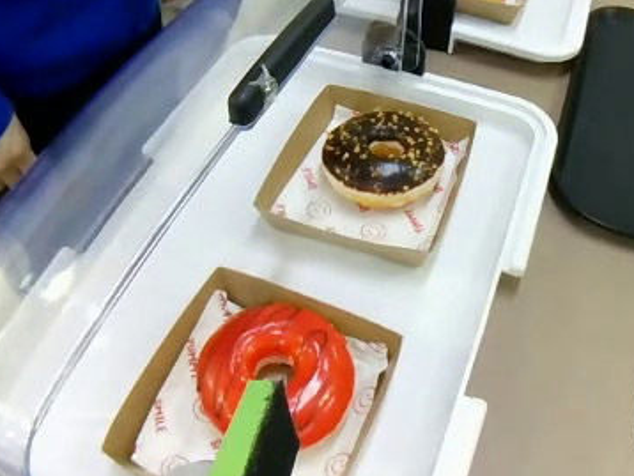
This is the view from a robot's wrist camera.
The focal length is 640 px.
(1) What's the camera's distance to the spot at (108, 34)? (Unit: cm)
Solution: 67.0
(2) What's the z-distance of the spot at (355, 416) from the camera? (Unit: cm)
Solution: 37.5
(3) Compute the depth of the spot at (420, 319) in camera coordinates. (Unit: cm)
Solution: 42.3
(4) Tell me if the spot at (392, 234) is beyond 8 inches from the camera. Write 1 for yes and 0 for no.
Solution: 1
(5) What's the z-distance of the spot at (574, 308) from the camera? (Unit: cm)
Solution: 42.5
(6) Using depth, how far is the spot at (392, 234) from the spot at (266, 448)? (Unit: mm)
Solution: 352
